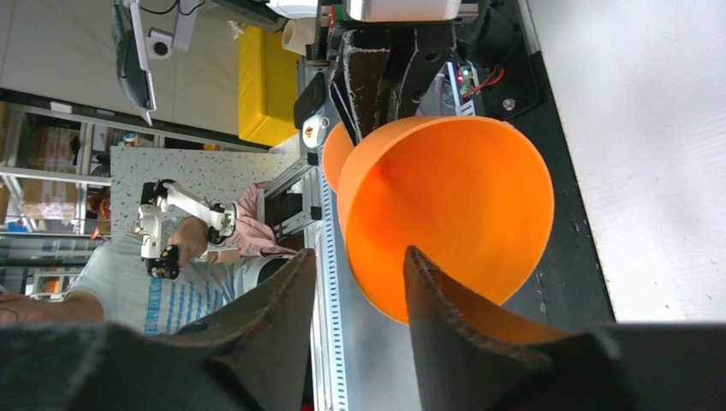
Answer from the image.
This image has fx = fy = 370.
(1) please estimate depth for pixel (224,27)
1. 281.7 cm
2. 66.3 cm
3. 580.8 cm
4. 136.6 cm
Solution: 1
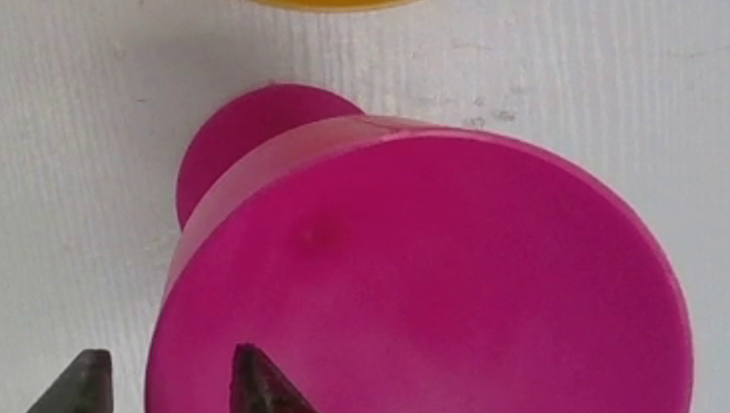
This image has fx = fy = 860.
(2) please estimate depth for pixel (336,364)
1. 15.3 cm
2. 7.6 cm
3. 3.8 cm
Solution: 1
